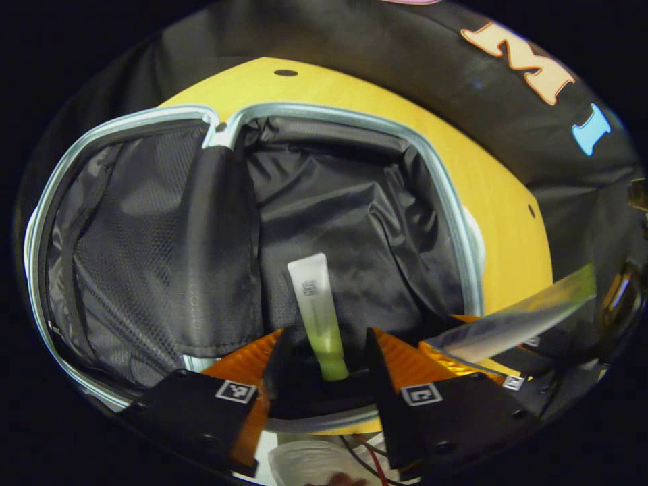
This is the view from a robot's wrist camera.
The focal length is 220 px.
> Tell which is farther away: the suitcase @ (333, 115) or the round yellow wooden table @ (496, 202). Use a full sentence.
Measured from the camera, the farther of the suitcase @ (333, 115) and the round yellow wooden table @ (496, 202) is the round yellow wooden table.
> Camera-to-spot at pixel (318, 173) range, in mm? Use a full sentence.
In camera coordinates, the spot at pixel (318, 173) has a depth of 230 millimetres.
> The spot at pixel (256, 237) and the suitcase @ (333, 115): distance, in mm? Use a full sentence.
The suitcase @ (333, 115) lies at a distance from the spot at pixel (256, 237) of about 163 millimetres.
> In this picture, how far from the camera is the spot at pixel (177, 146), in mm? Use a full sentence.
The distance between the lens and the spot at pixel (177, 146) is 145 millimetres.
> distance from the round yellow wooden table @ (496, 202) to the spot at pixel (500, 147), in mm? Use a full sentence.
The spot at pixel (500, 147) lies at a distance from the round yellow wooden table @ (496, 202) of about 260 millimetres.
> What's the spatial distance between the spot at pixel (203, 216) and the spot at pixel (177, 146), in mm? Use a full sentence.
As the crow flies, the spot at pixel (203, 216) to the spot at pixel (177, 146) is 104 millimetres.
> Find out if the spot at pixel (281, 231) is farther than 300 millimetres from the camera
No.
> Give me the depth of the spot at pixel (199, 102). Use mm. Use a full sentence.
The estimated depth of the spot at pixel (199, 102) from the camera is 230 millimetres.
